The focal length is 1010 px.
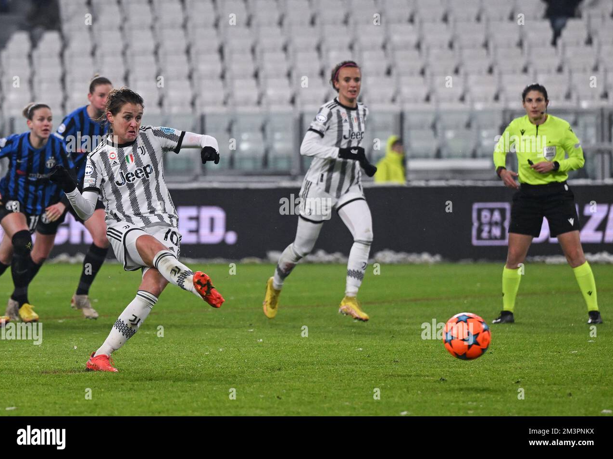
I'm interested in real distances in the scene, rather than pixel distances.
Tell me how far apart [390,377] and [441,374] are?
0.32 m

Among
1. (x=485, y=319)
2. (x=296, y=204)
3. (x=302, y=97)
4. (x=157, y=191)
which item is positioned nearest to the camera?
(x=157, y=191)

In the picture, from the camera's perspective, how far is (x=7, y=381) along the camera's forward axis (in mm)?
5834

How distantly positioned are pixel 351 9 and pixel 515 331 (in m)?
17.5

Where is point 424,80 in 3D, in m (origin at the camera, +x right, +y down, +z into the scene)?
(2.57, -3.25, 21.92)

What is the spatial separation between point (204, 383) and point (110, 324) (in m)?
3.48

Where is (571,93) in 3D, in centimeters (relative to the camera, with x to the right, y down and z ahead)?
(552, -284, 2094)

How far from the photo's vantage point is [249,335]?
26.4 feet

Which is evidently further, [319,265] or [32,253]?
[319,265]

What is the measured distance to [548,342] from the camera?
7412mm

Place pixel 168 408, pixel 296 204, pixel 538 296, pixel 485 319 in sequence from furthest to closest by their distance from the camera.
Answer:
pixel 296 204, pixel 538 296, pixel 485 319, pixel 168 408

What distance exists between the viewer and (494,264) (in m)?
16.0

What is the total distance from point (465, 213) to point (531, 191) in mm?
7400

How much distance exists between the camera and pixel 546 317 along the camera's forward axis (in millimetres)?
9214

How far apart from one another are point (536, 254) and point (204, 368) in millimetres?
10696

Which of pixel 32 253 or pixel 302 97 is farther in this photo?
pixel 302 97

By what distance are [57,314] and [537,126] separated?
4.91 meters

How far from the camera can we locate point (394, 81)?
2202 centimetres

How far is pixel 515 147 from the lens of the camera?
28.9 feet

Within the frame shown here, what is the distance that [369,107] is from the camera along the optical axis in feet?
64.3

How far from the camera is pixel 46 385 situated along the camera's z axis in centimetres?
569

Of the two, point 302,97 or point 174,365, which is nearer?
point 174,365

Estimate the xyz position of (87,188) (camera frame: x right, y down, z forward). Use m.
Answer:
(-1.35, -0.25, 6.21)
